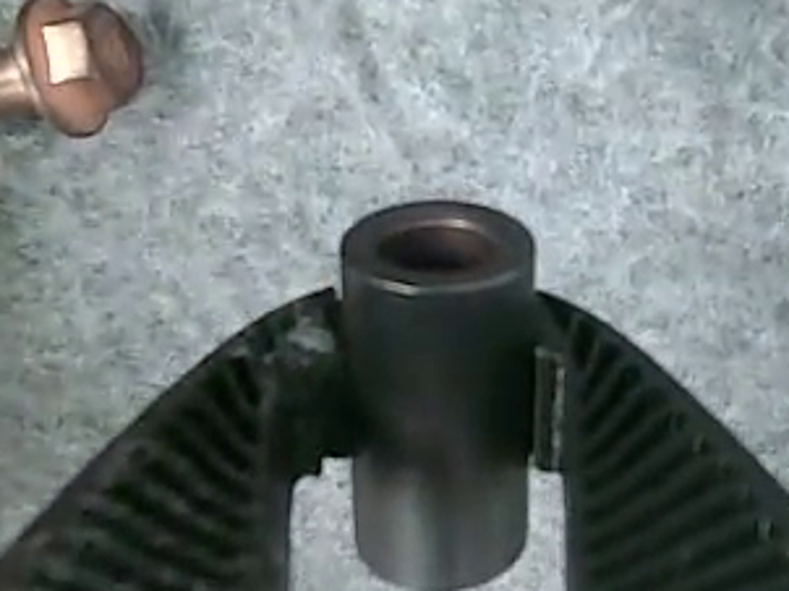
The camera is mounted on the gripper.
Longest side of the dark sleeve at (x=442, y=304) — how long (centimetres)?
around 4 centimetres

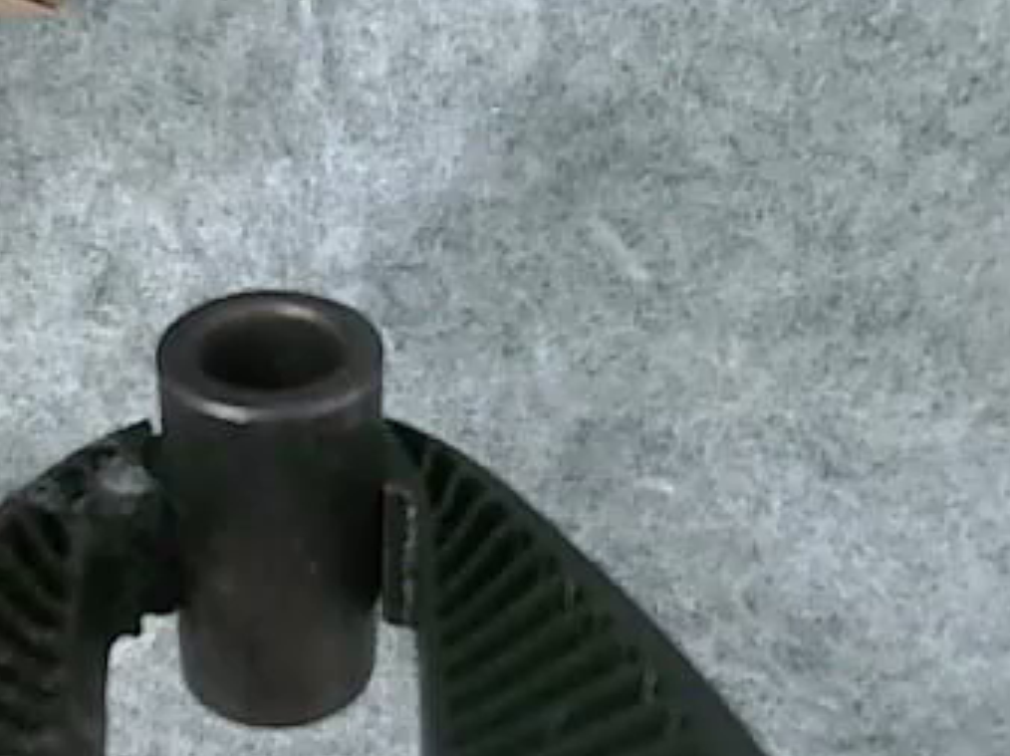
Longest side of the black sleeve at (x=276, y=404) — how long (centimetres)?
around 4 centimetres

